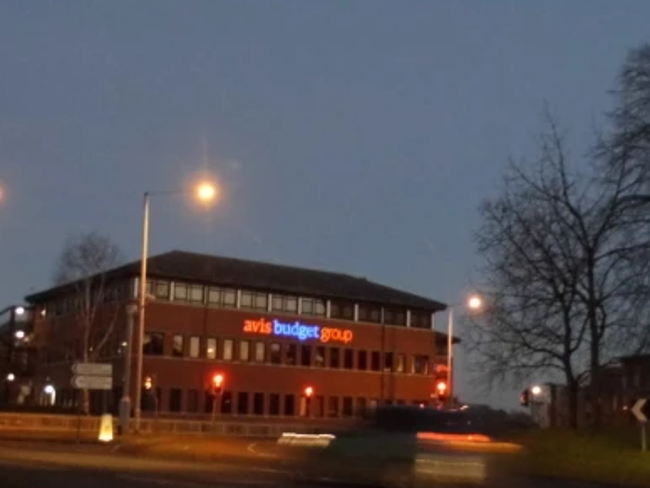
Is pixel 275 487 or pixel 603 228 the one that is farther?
pixel 603 228

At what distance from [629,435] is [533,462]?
12.4ft

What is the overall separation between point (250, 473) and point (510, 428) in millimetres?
16202

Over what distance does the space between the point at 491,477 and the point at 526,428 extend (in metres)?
22.9

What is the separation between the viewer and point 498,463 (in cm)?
2593

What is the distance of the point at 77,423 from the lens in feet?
188

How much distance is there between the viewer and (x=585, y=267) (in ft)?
153

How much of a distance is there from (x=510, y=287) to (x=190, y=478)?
1963cm

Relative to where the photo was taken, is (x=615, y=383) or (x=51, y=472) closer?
(x=51, y=472)

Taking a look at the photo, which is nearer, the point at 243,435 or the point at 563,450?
the point at 563,450

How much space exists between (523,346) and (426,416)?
69.6 ft

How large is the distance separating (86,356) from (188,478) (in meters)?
46.9

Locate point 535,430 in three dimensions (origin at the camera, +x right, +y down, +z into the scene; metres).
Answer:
(7.24, 6.41, 46.45)

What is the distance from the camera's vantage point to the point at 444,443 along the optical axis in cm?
2615

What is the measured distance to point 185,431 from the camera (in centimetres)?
6466

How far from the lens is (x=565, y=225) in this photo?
47.4 m

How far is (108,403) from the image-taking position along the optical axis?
7835 centimetres

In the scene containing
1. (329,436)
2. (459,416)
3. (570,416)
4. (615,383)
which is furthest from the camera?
(615,383)

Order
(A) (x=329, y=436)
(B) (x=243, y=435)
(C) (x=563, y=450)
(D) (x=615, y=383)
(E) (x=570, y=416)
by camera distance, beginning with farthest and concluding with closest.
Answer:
(D) (x=615, y=383), (B) (x=243, y=435), (E) (x=570, y=416), (C) (x=563, y=450), (A) (x=329, y=436)

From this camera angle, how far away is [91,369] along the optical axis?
50562mm

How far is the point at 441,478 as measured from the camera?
26284 millimetres

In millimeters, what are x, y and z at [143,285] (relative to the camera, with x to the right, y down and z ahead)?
(-6635, 1532, 49229)

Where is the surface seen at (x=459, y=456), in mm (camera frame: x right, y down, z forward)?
(2597, 4098, 25941)
